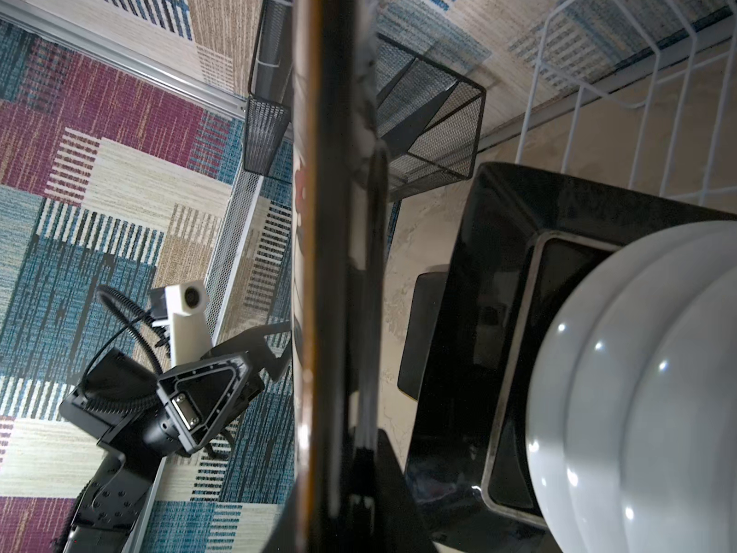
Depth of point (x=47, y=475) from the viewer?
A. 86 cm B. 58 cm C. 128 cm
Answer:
B. 58 cm
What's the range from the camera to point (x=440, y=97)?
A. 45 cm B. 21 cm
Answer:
A. 45 cm
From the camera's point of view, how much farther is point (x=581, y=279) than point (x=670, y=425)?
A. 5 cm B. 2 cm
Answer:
A. 5 cm
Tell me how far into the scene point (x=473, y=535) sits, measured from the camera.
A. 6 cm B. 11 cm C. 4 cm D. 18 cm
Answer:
D. 18 cm
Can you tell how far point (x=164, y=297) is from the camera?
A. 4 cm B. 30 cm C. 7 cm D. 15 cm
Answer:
B. 30 cm
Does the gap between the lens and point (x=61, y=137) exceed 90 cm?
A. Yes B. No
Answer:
B. No
